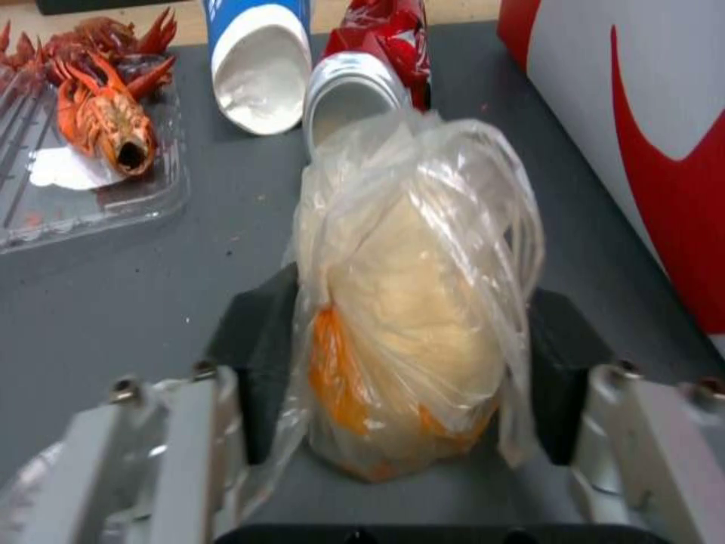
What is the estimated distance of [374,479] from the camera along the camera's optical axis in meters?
0.107

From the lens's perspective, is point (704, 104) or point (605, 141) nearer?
point (704, 104)

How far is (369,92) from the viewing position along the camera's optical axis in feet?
0.544

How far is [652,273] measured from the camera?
148 mm

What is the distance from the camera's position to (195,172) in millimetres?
217

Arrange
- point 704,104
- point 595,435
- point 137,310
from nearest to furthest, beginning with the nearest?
point 595,435 → point 704,104 → point 137,310

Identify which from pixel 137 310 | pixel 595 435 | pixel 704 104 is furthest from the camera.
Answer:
pixel 137 310

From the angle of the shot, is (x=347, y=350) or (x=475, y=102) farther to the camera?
(x=475, y=102)

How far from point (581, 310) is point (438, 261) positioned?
0.261 ft

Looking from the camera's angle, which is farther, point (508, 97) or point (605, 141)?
point (508, 97)

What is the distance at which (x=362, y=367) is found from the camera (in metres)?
0.097

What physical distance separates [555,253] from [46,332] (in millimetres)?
216

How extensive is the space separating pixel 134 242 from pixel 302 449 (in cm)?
12.8

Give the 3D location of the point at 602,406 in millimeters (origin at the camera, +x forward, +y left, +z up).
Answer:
(80, -52, -22)

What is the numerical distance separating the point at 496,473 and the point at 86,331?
161mm

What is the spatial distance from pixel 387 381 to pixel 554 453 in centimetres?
4.3

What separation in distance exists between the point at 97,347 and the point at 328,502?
4.22 inches

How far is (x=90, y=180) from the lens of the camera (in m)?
0.210

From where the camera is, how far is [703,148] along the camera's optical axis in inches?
4.70

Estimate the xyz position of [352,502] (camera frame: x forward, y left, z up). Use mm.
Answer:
(105, 3, -50)

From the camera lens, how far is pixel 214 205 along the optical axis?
196mm

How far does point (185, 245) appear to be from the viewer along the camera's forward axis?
0.179 m

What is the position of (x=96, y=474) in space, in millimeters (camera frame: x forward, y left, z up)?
(63, 46, -26)
